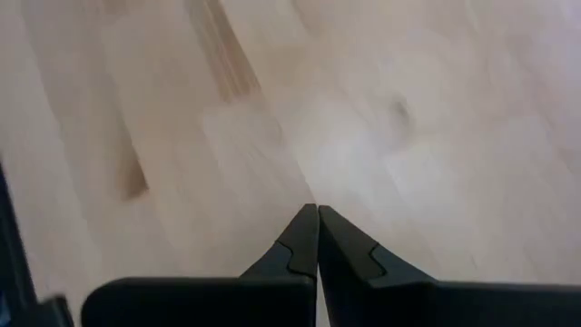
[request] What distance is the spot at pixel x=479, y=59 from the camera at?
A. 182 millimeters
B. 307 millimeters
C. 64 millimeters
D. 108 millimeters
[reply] A
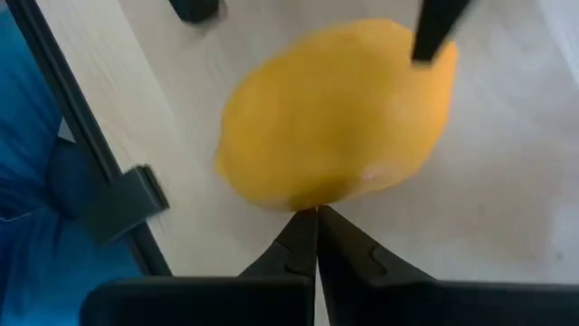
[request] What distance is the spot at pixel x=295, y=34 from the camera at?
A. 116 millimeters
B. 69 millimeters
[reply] A
